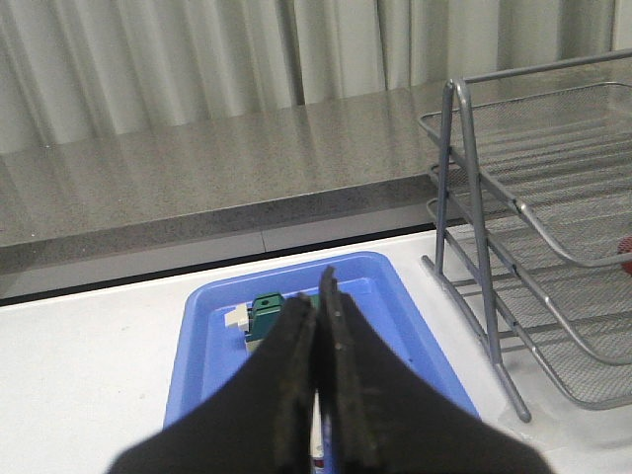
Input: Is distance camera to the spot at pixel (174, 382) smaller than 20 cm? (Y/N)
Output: N
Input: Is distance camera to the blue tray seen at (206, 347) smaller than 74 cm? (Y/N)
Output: Y
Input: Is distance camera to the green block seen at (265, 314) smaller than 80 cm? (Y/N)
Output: Y
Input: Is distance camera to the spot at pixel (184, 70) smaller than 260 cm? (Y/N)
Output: Y
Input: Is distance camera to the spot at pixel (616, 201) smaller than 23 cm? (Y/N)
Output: N
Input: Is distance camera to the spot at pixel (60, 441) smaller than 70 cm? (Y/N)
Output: Y
